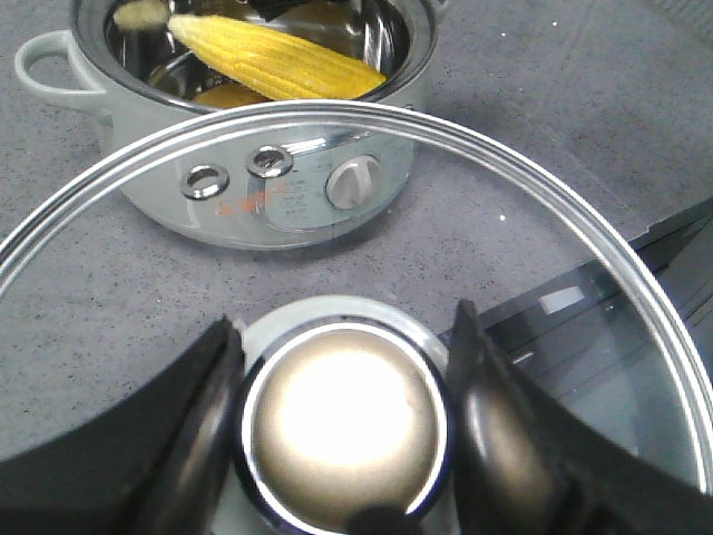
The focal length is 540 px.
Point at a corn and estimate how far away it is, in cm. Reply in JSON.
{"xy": [281, 66], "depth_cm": 40.6}
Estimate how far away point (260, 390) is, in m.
0.105
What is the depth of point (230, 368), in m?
0.105
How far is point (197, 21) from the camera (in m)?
0.441
